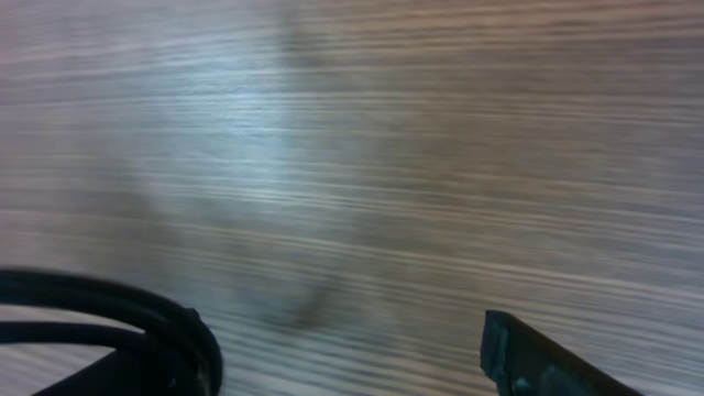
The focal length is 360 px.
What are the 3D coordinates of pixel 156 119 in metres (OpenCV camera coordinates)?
(-0.098, -0.040, 0.181)

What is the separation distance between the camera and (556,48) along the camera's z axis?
127mm

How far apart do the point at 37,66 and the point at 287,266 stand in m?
0.191

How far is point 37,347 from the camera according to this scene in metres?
0.218

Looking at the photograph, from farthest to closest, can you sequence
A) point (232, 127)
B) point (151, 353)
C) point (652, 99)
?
point (232, 127) > point (652, 99) > point (151, 353)

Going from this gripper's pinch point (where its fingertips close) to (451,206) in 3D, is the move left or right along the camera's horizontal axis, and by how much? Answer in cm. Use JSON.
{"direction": "right", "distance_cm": 4.1}

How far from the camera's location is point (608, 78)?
0.122m

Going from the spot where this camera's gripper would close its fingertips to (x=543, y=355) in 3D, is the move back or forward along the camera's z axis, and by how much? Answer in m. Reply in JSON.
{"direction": "back", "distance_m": 0.026}

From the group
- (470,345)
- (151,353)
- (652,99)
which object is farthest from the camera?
(470,345)

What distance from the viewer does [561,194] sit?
5.07 inches

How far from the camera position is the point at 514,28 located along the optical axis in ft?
0.428

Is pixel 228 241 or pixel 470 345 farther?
pixel 228 241

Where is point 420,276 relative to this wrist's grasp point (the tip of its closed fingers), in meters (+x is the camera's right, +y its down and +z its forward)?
(0.030, -0.002, 0.051)

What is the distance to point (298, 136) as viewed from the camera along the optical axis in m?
0.158

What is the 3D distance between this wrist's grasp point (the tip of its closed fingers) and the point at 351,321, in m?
0.064

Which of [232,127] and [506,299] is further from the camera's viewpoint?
[232,127]

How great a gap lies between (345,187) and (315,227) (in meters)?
0.023

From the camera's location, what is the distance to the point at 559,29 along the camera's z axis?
126 mm

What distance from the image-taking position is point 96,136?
0.194m

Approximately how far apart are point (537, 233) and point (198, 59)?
0.169 meters

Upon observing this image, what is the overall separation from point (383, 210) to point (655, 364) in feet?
0.359

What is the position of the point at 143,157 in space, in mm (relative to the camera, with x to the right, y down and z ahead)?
(-107, -20, 185)

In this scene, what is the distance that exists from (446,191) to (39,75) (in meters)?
0.237

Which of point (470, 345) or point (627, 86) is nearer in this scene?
point (627, 86)

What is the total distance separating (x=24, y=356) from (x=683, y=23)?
36.5 cm

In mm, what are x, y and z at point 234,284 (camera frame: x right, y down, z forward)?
(-55, 42, 172)

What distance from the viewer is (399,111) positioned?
144 millimetres
